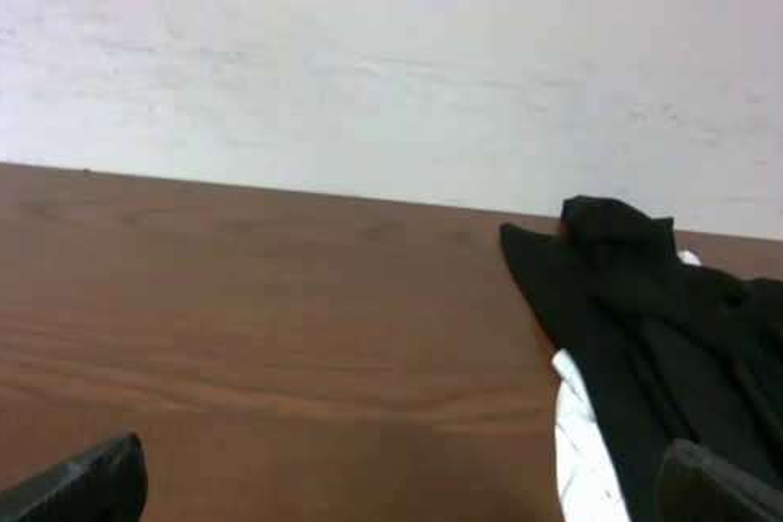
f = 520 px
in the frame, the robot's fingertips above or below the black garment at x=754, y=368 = below
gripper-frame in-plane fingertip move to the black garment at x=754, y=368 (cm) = right 23.4, down 12.1
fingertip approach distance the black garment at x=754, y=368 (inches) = 8.7
